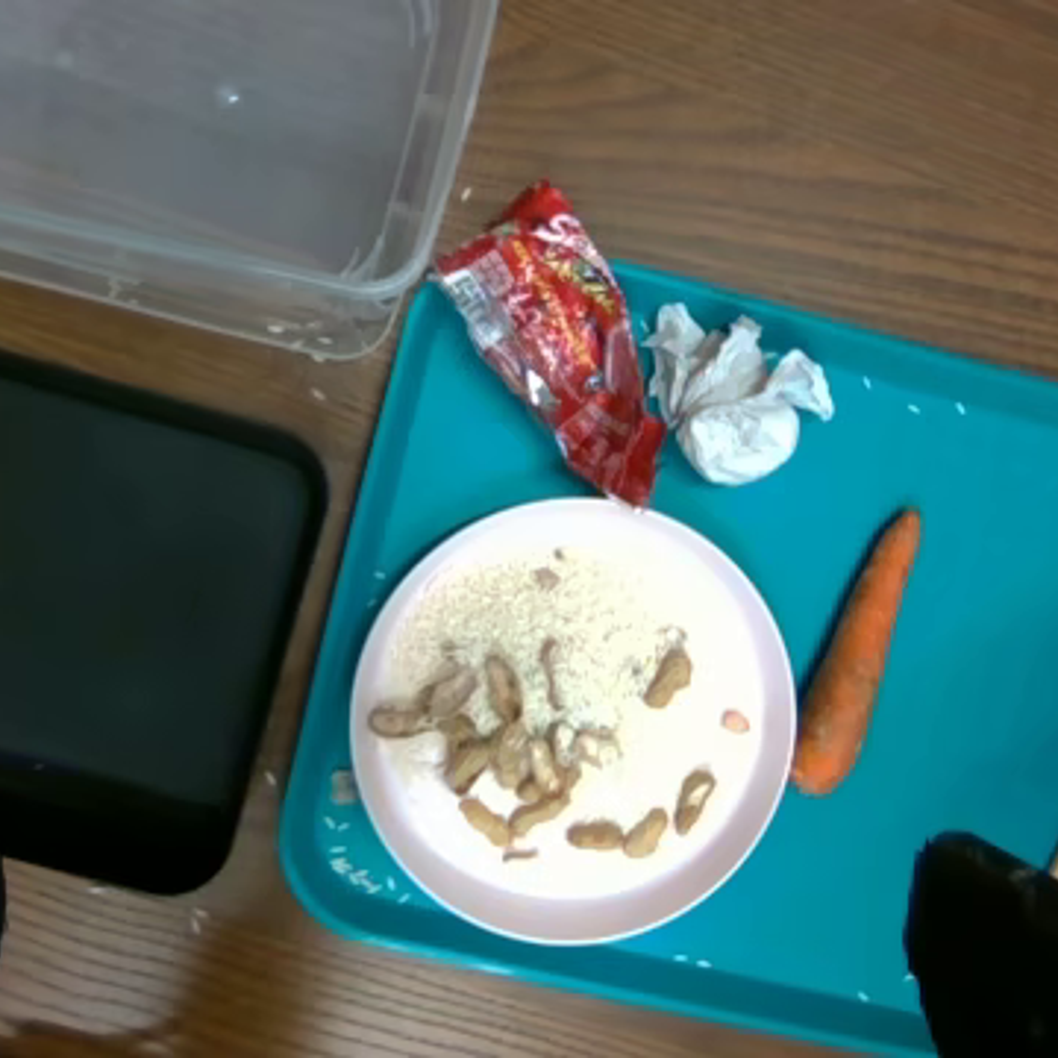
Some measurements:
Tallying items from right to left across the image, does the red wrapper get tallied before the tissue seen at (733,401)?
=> no
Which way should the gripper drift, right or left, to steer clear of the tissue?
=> left
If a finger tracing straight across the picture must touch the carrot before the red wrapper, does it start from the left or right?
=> right
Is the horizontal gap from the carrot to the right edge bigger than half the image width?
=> no
